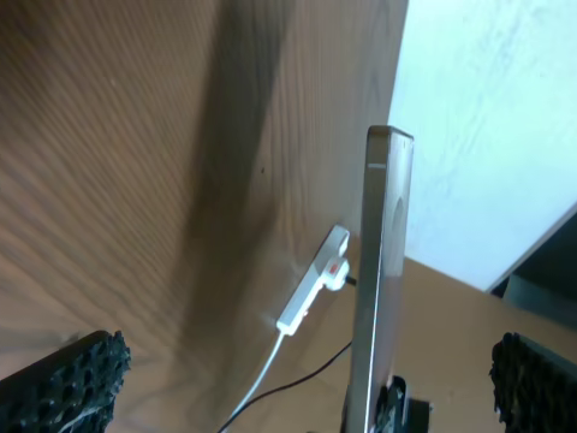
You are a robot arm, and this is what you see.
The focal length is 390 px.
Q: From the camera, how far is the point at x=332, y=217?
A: approximately 0.657 m
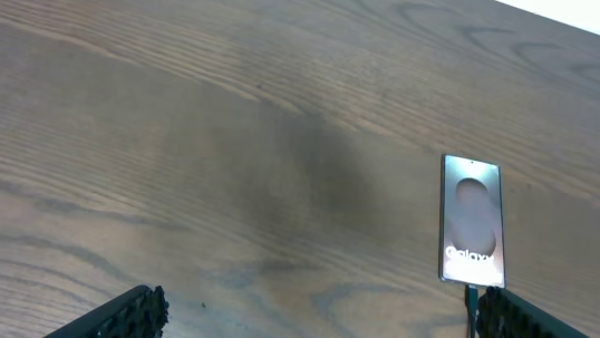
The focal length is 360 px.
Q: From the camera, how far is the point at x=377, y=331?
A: approximately 0.363 m
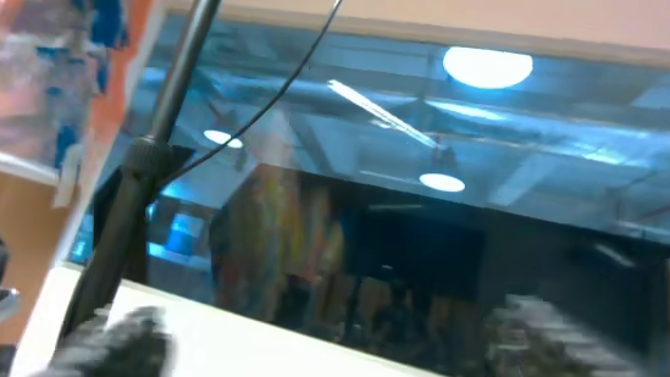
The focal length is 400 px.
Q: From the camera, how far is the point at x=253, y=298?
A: approximately 1.099 m
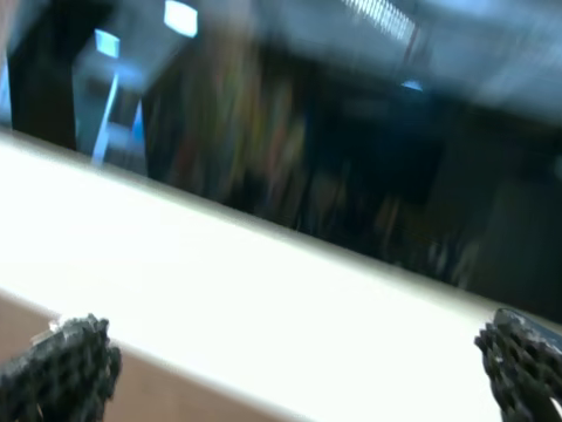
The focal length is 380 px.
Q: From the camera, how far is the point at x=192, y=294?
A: approximately 0.897 m
